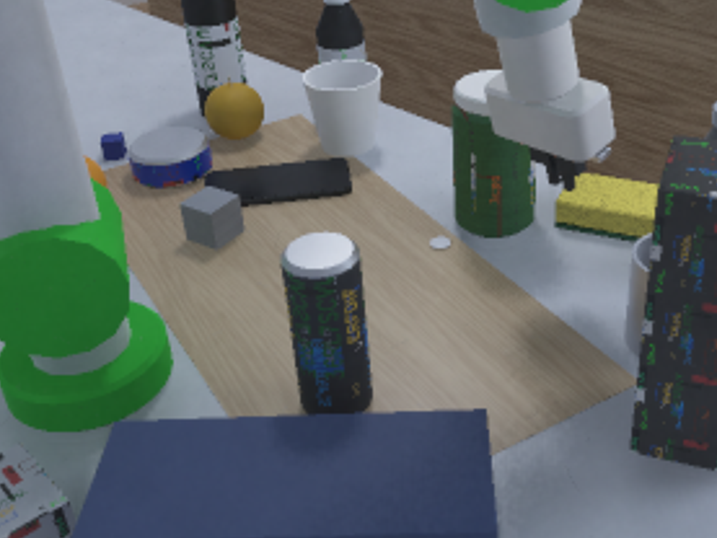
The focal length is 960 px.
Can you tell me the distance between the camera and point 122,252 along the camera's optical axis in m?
0.689

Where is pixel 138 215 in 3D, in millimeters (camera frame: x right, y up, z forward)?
(-218, 53, 967)

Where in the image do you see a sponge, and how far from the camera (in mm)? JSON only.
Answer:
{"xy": [606, 208], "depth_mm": 858}

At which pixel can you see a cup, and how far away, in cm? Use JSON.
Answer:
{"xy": [345, 109], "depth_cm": 100.0}

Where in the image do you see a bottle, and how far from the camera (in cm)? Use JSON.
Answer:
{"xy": [208, 11], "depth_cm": 106.8}

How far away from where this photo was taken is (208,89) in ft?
3.682

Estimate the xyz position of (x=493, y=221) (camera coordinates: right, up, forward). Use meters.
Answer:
(0.123, 0.044, 0.868)

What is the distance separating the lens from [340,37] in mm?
1054

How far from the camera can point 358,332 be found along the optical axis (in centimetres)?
65.9

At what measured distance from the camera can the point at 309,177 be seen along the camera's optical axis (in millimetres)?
991

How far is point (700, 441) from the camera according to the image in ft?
2.032

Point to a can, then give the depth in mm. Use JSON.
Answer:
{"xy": [327, 324], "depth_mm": 642}

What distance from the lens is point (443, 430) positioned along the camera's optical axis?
2.001 feet

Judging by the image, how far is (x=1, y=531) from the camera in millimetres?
601
